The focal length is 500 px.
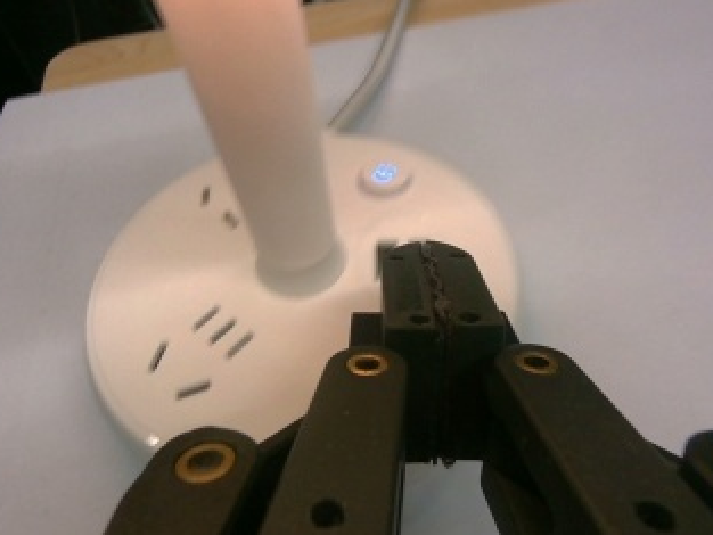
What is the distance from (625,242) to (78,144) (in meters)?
0.234

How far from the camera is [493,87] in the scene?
9.30 inches

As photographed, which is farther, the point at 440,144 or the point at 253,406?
the point at 440,144

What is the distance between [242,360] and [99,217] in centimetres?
11.7

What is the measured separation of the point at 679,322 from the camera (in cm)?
15.0

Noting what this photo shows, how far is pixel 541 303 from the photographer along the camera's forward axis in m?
0.158

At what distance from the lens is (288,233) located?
115 millimetres

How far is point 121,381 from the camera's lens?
0.118 meters

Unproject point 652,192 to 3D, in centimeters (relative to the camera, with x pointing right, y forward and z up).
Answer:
(11.4, 18.5, 2.9)

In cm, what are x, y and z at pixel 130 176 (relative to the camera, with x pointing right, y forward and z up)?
(-9.5, 21.2, 3.9)

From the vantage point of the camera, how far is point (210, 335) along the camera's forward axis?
12.4 cm

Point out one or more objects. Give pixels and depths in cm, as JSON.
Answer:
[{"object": "glowing button", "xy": [383, 174], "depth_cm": 15.4}]

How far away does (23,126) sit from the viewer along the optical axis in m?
0.242

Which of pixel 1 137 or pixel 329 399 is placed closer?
pixel 329 399

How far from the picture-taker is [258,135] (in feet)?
0.306

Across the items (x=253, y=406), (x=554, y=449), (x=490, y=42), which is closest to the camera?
(x=554, y=449)

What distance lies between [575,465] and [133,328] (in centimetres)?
10.9

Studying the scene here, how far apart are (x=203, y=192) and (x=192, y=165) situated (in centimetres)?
6.4
